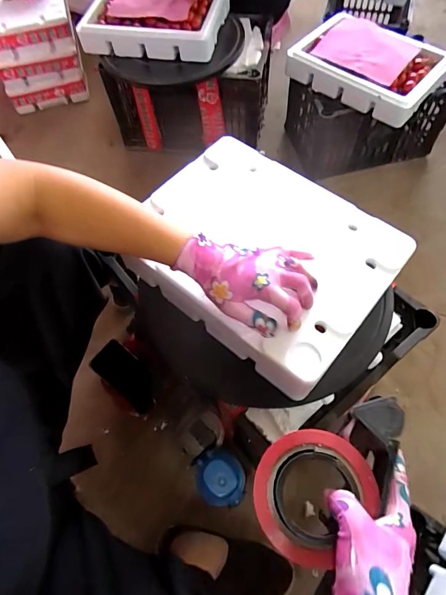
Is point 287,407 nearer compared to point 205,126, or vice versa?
point 287,407

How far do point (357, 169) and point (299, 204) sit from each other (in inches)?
28.42

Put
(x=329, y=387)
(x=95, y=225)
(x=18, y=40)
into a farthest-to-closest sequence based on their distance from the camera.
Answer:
(x=18, y=40)
(x=329, y=387)
(x=95, y=225)

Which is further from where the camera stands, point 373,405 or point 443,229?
point 443,229

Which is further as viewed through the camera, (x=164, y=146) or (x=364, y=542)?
(x=164, y=146)

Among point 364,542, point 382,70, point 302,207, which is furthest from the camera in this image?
point 382,70

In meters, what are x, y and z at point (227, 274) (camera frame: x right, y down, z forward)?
(0.005, -0.026, 0.411)

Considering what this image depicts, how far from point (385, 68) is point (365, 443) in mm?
927

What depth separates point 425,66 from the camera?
0.907 meters

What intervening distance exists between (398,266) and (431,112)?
32.73 inches

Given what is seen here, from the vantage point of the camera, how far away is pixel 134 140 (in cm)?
122.7

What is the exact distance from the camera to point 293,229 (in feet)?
1.781

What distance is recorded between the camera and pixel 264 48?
1061 millimetres

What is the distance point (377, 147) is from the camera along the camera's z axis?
1.063 metres

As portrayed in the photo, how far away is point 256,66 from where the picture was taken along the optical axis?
988 mm

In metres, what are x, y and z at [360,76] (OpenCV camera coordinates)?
(0.339, -0.546, 0.908)

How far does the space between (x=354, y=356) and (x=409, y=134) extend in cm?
93.4

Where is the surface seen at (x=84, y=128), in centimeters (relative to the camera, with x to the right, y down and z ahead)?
(-53.9, -65.9, 143.2)

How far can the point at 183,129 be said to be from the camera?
1.198 m

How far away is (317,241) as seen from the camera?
0.523 metres

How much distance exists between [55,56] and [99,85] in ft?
0.514

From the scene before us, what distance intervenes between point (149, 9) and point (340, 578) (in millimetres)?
1221

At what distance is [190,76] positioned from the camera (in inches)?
38.46
